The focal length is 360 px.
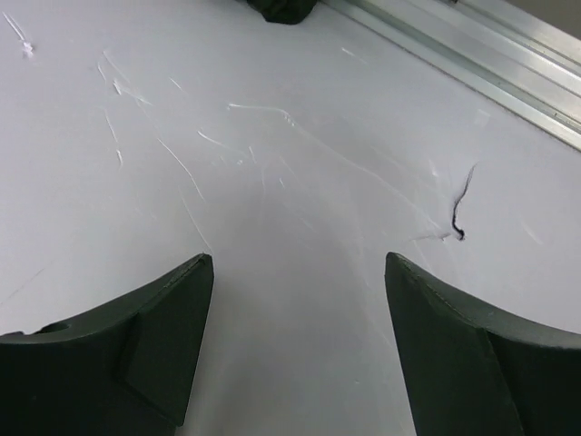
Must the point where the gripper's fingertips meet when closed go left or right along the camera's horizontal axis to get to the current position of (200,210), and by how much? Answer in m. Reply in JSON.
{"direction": "left", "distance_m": 0.044}

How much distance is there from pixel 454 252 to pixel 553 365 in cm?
14.6

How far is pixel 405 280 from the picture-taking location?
121 millimetres

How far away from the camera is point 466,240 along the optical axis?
7.75 inches

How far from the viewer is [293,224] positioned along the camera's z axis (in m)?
0.171

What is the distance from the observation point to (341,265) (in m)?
0.166

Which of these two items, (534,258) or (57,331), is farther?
(534,258)

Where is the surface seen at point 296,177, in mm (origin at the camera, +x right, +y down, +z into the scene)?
(1, -21, 186)

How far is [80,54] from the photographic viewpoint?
19.1 centimetres

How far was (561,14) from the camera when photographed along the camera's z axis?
215 mm

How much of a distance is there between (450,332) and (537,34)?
0.773 ft

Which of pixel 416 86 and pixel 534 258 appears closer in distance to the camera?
pixel 534 258

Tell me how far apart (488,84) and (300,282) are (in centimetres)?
21.8

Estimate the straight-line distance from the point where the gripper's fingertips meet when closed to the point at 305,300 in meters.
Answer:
0.017

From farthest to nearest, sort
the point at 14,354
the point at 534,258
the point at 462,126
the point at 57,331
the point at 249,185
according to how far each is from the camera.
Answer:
1. the point at 462,126
2. the point at 534,258
3. the point at 249,185
4. the point at 57,331
5. the point at 14,354

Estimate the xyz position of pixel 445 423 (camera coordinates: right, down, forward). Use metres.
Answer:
(0.038, 0.052, 0.088)

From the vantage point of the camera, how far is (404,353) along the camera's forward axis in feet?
0.403

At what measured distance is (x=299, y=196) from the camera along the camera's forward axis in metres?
0.180

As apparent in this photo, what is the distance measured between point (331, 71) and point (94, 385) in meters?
0.252

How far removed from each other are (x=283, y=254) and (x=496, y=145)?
197 mm

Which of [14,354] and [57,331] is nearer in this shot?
[14,354]

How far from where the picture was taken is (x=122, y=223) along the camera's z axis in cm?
14.9

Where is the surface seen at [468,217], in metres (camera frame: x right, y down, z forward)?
(0.103, -0.001, 0.210)

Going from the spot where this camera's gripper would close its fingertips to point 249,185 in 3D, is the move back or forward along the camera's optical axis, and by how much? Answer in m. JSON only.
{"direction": "forward", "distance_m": 0.025}

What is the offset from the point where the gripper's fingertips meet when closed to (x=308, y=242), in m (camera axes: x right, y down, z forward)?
(0.005, -0.008, 0.019)

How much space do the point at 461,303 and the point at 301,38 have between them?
255 mm

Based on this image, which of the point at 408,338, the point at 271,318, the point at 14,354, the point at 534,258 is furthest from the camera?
the point at 534,258
